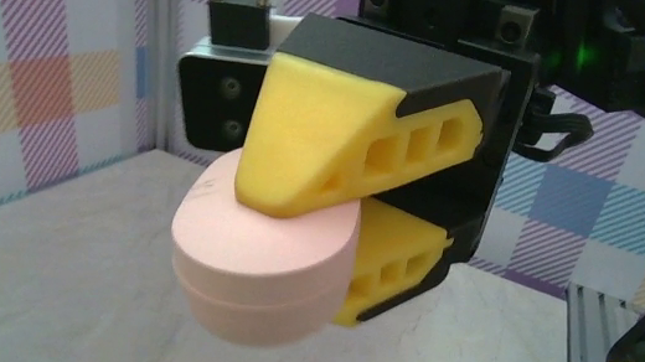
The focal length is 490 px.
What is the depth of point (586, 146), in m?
0.644
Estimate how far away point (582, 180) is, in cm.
66.2
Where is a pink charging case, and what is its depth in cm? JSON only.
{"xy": [251, 270], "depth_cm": 9.0}
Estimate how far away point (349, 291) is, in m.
0.136
